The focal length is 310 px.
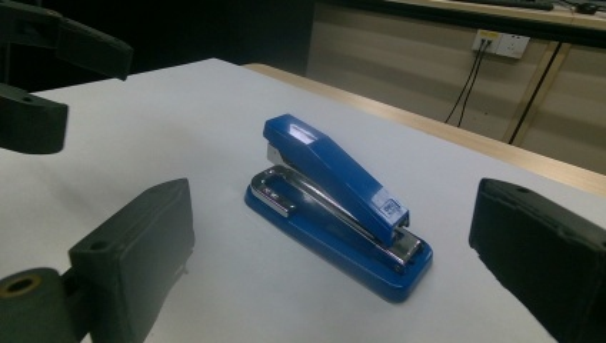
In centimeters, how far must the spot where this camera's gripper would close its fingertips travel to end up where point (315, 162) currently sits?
8.1

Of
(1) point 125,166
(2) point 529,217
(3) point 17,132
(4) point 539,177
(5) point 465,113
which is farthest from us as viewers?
(5) point 465,113

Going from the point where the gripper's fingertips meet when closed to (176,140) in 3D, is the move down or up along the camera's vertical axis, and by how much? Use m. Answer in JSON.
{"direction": "up", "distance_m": 0.036}

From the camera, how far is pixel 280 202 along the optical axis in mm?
213

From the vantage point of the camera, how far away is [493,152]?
374 millimetres

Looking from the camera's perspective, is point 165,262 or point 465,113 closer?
point 165,262

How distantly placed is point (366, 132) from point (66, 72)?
616 millimetres

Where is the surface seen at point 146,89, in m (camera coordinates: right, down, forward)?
(-0.208, -0.109, 0.412)

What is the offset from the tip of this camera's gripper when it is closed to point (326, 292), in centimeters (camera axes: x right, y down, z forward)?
(0.5, 6.2, 6.2)

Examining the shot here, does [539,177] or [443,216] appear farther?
[539,177]

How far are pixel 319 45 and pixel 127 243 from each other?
162.8 centimetres

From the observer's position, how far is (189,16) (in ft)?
2.65

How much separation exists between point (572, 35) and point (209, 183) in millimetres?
1313

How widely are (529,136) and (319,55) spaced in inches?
39.25

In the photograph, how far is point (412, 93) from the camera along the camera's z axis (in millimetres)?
1392

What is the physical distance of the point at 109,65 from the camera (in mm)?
195

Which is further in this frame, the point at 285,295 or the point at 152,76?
the point at 152,76

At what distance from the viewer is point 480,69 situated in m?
1.22

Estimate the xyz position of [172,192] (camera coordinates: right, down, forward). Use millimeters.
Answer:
(-35, 6, 83)

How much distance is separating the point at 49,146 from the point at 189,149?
171 millimetres

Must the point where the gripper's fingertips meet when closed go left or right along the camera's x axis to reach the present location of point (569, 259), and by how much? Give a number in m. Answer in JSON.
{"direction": "right", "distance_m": 0.043}

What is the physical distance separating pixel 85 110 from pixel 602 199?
51.8cm

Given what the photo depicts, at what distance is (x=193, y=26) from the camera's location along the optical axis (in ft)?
2.72

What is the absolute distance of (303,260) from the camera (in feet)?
0.63

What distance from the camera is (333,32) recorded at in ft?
4.86

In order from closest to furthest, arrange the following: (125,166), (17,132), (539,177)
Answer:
(17,132), (125,166), (539,177)

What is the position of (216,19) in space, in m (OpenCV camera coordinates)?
(-0.242, -0.428, 0.871)
